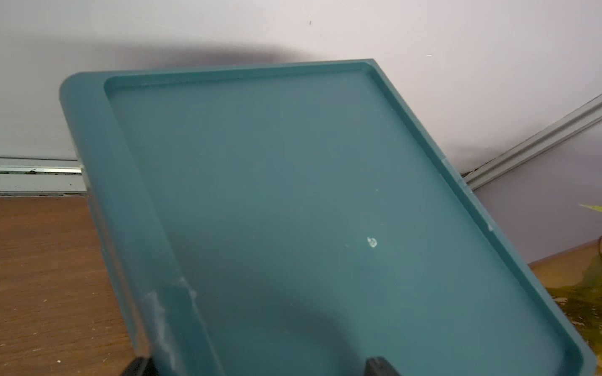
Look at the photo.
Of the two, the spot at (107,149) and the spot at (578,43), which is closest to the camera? The spot at (107,149) is closer to the camera.
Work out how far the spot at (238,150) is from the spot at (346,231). 60 mm or so.
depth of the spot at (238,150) I'd say 125 mm.
